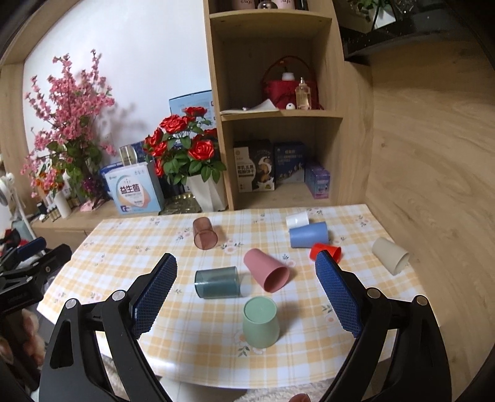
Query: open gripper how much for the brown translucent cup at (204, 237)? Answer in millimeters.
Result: 63 millimeters wide.
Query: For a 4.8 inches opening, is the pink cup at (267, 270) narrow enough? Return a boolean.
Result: true
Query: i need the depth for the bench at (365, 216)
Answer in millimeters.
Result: About 603 millimeters from the camera.
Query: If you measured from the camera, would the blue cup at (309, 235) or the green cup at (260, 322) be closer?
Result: The green cup is closer to the camera.
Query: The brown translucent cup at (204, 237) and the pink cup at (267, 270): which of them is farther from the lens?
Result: That's the brown translucent cup.
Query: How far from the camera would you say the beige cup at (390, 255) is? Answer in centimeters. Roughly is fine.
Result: It's roughly 36 centimeters from the lens.
